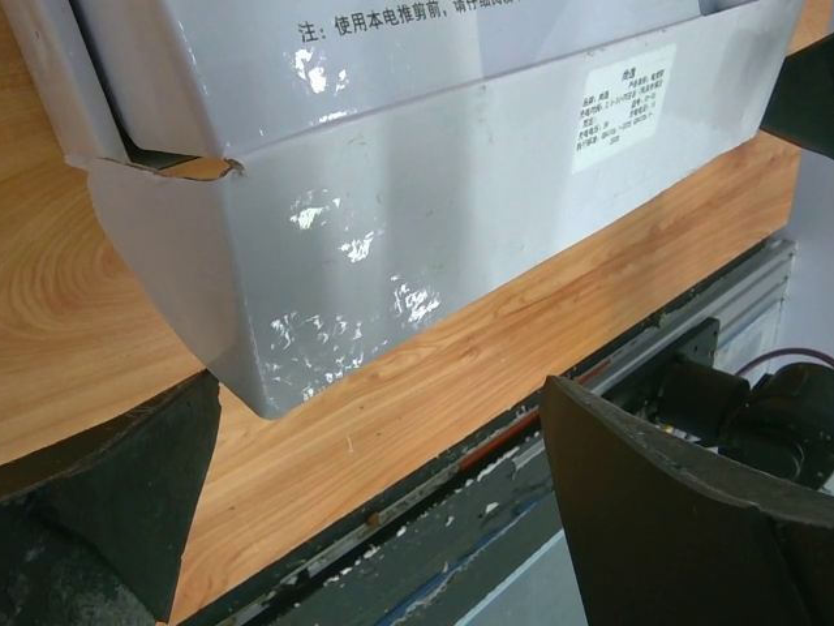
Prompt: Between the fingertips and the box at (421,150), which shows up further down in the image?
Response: the fingertips

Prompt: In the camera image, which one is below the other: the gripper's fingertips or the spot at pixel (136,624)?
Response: the spot at pixel (136,624)

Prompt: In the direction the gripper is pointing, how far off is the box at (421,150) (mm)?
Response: 26 mm

